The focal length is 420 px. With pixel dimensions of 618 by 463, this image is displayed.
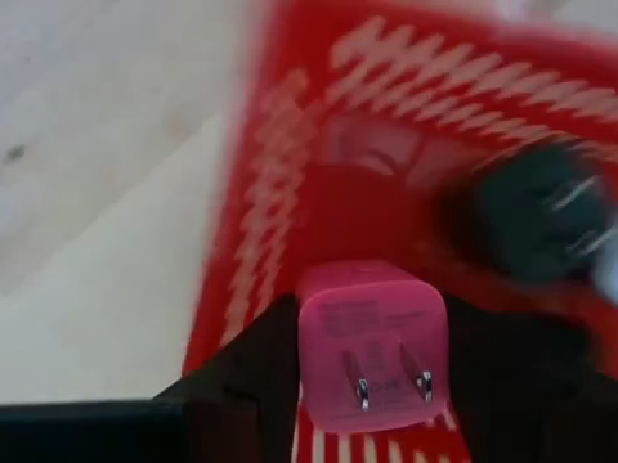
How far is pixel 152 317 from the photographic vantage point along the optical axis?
147 mm

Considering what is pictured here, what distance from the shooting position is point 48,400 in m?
0.15

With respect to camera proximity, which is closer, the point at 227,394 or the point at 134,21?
the point at 227,394

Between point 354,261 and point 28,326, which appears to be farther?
point 28,326

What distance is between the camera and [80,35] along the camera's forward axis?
141mm

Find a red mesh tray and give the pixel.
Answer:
[301, 169]

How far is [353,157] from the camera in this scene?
0.14 m

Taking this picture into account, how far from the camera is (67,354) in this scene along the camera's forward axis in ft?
0.49

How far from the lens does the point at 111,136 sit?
14.3 cm

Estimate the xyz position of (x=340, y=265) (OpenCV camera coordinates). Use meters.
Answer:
(0.010, 0.010, 0.125)

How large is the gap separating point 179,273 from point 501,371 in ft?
0.36

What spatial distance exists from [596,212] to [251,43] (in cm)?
11.6

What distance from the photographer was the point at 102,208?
0.14 m

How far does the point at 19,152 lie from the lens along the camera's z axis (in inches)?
5.65

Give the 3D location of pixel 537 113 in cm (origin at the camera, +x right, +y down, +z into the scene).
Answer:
(7.9, -4.0, 13.9)

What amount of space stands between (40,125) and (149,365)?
90mm

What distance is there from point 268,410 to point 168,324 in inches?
3.65

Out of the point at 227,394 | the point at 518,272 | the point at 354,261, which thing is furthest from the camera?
the point at 354,261
